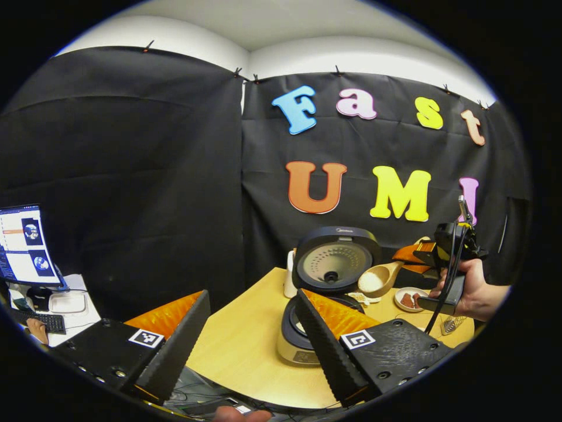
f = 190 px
What depth would a depth sensor at the camera report for pixel 270,230 in m? Maybe 1.046 m.
Tell me how far it is between pixel 383,196 and the black rice cooker located at 297,346. In m, please. Roughly 0.822 m in a straight line.
Roughly how far is the wooden table located at 238,346 from pixel 270,230 in the actual scene in m? They're about 0.740 m apart.
From the camera's viewpoint, is the wooden table located at 238,346 closer in than pixel 178,140? Answer yes or no. yes
Looking at this photo, what's the depth of the black rice cooker located at 297,346 in m? About 0.290 m from the camera.
Could you estimate how far pixel 362,169 is from the camera in m? It's 0.862 m away.
Need the farther of pixel 383,135 and pixel 263,232 from the camera. That would be pixel 263,232.
